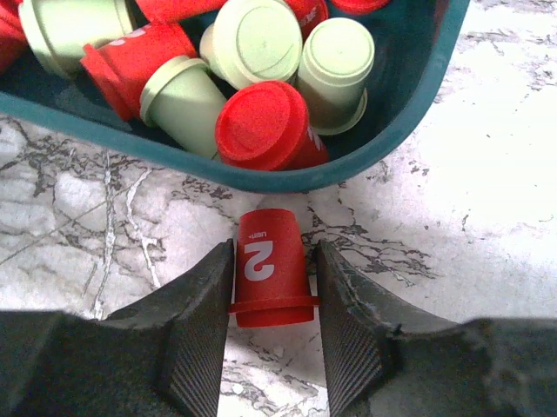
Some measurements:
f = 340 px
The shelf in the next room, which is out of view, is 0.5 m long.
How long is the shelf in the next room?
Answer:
The shelf in the next room is 0.5 m long.
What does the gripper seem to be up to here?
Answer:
Picking up or placing a small piece
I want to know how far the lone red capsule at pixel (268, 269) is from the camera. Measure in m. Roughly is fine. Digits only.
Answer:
0.12
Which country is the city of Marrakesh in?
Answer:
Morocco
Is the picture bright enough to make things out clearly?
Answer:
Yes, it's well lit
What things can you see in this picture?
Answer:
There are red and pale green cup-shaped pieces, a dark teal container, two black gripper fingers and a marbled surface.
